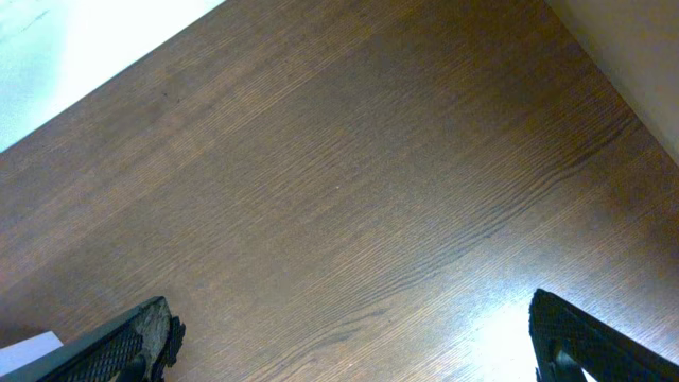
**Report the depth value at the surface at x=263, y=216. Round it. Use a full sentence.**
From the lens, the surface at x=263, y=216 is about 0.40 m away.

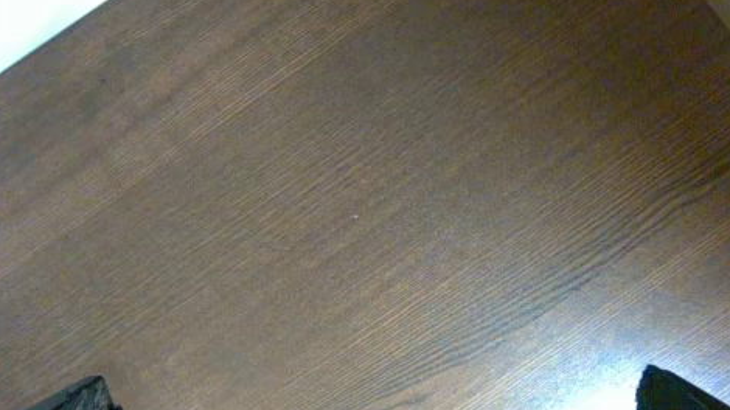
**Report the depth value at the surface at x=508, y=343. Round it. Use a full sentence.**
From the lens, the surface at x=508, y=343 is about 0.39 m away.

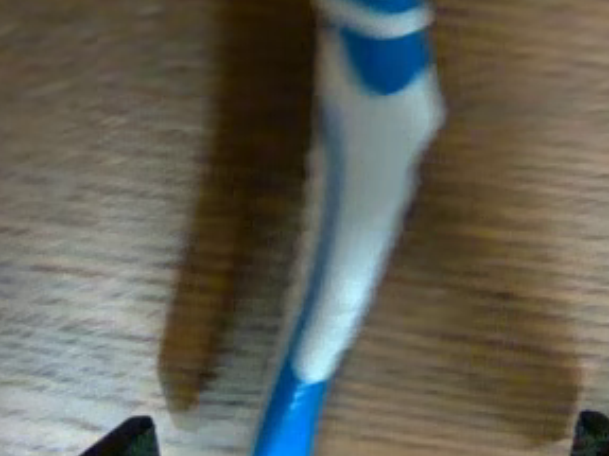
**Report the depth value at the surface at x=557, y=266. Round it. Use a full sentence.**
From the lens, the surface at x=557, y=266 is about 0.08 m away.

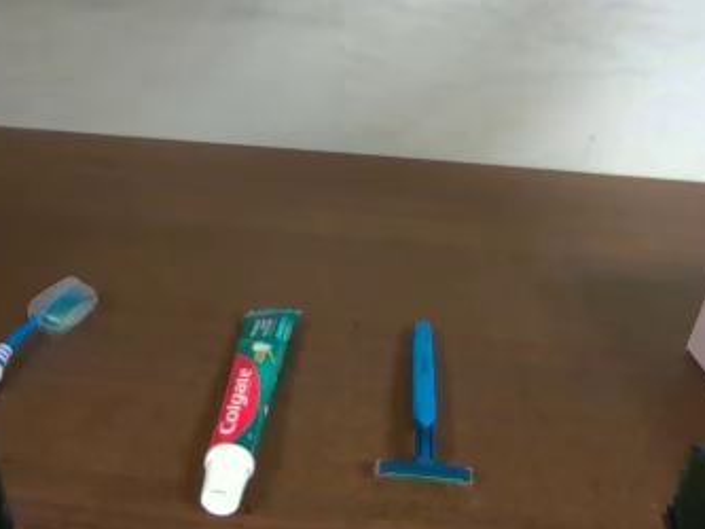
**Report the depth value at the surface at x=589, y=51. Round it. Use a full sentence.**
From the lens, the surface at x=589, y=51 is about 0.56 m away.

